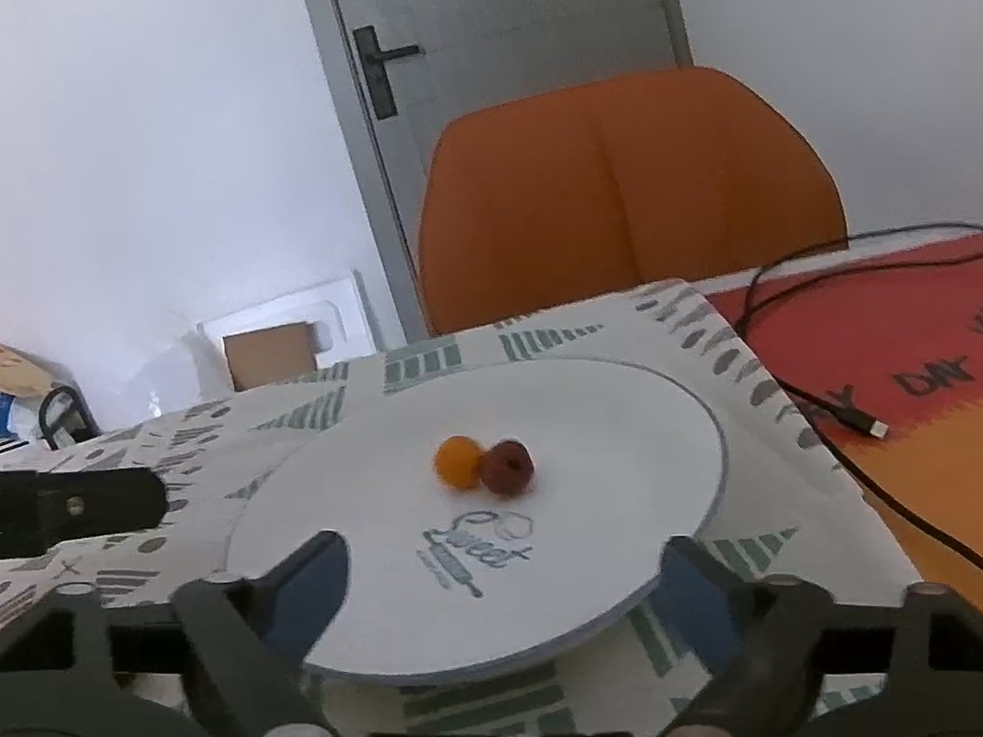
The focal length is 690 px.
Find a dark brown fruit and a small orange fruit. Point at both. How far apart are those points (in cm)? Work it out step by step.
Dark brown fruit: pixel (508, 469), depth ≈ 30.5 cm
Small orange fruit: pixel (458, 460), depth ≈ 32.7 cm
Difference in the image plane ≈ 2.4 cm
Depth difference = 32.7 - 30.5 = 2.2 cm
Distance = √(difference in the image plane² + depth difference²) = √(2.4² + 2.2²) = 3.3 cm
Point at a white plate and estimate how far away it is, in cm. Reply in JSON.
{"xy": [462, 584], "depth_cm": 26.7}
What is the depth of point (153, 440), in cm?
49.8
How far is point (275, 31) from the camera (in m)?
1.46
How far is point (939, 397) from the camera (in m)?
0.30
